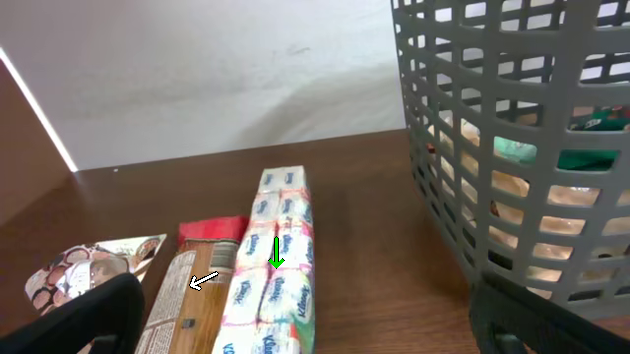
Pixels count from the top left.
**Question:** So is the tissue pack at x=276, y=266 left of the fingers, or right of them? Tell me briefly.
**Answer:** I'm going with left.

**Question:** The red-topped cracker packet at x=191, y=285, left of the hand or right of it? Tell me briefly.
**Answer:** Should be left.

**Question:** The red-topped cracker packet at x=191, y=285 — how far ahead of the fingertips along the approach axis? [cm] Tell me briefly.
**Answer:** 15.2 cm along the approach axis.

